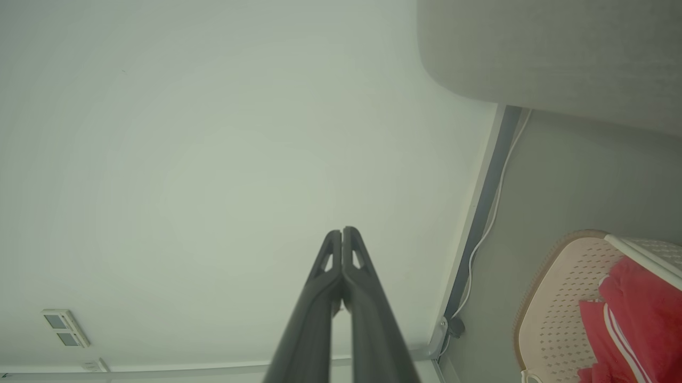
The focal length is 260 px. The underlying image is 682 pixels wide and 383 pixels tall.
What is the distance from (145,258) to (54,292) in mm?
325

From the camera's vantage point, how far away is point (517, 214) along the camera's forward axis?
0.66 m

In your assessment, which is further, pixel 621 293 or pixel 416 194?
pixel 416 194

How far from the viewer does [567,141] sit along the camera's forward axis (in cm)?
52.6

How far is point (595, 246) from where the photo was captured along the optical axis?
1.199ft

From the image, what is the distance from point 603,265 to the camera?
1.278 ft

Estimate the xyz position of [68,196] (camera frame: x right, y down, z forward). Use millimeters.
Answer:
(-669, -37, 628)

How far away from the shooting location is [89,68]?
51.4cm

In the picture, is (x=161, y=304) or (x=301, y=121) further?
(x=161, y=304)

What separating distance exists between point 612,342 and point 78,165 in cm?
109.7

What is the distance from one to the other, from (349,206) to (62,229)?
29.83 inches

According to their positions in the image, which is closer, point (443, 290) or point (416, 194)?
point (416, 194)

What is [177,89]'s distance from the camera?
0.55m

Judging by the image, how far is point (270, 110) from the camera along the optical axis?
596 millimetres

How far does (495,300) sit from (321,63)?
777mm

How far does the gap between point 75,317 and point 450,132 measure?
1253 mm

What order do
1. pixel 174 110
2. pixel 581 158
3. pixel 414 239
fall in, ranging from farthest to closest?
pixel 414 239 > pixel 174 110 > pixel 581 158

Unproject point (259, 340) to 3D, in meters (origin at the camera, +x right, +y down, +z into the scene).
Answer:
(-0.285, 0.458, 0.925)

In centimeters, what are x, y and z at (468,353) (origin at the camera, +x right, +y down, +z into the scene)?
(44.0, 48.7, 88.4)

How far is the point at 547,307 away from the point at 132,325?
1123 millimetres

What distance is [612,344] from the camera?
1.230 ft

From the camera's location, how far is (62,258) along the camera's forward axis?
2.301 ft

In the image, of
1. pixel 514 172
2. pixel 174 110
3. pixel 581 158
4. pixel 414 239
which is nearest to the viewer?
pixel 581 158
